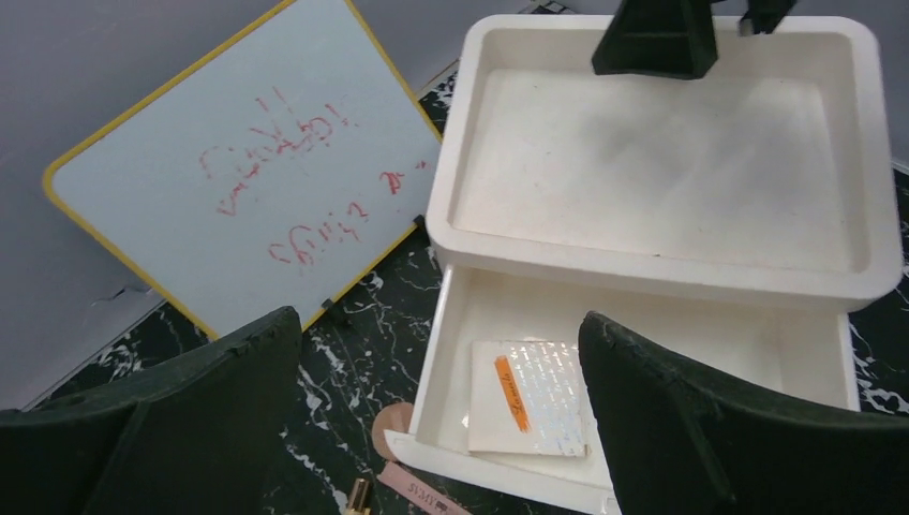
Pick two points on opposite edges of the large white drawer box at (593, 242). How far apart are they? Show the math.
Physical span ~ 26.1 cm
Edges: (426, 212), (881, 296)
Span in pixels = sqrt((881 - 426)**2 + (296 - 212)**2) = 463 px
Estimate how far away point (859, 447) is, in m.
0.049
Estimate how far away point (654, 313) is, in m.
0.341
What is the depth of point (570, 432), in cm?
30.9
